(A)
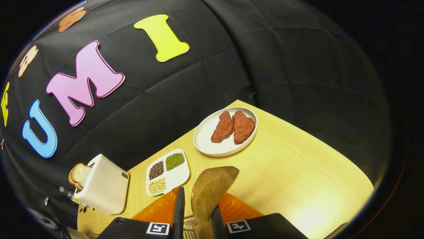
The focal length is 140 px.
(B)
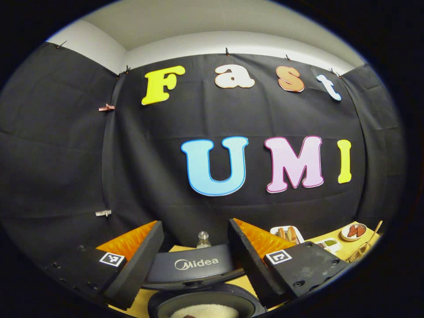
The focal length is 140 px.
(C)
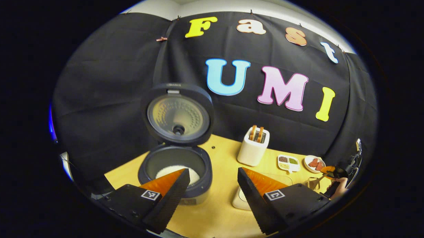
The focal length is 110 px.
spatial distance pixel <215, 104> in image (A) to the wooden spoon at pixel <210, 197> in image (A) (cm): 62
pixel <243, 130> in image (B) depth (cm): 68
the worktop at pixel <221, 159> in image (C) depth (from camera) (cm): 55
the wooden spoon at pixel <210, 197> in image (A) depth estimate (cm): 9
